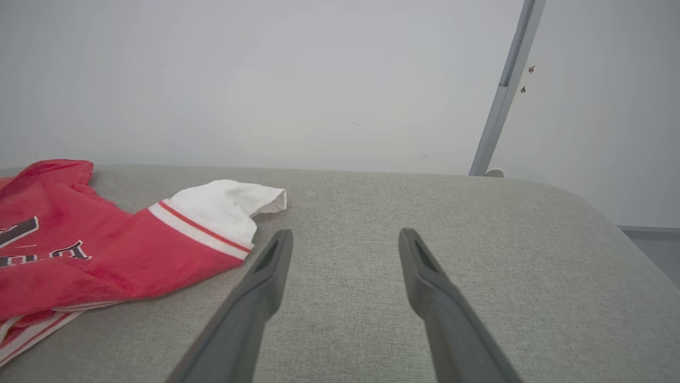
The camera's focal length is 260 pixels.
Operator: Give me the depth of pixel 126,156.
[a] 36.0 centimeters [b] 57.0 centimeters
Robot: [b] 57.0 centimeters
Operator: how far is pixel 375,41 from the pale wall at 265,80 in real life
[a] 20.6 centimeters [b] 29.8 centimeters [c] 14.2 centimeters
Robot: [a] 20.6 centimeters
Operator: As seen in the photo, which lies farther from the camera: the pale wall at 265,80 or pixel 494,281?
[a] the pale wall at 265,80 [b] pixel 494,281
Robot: [a] the pale wall at 265,80
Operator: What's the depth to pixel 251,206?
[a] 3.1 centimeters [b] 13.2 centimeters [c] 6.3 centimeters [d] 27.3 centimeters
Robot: [d] 27.3 centimeters
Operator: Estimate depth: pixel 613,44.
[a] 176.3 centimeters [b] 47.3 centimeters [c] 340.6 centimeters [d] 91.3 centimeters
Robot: [b] 47.3 centimeters
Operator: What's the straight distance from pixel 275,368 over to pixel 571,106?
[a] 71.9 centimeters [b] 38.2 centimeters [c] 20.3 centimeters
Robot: [a] 71.9 centimeters
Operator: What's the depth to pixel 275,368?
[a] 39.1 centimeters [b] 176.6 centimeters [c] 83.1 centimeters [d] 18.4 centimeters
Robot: [d] 18.4 centimeters
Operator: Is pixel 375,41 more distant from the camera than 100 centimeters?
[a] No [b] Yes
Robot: [a] No
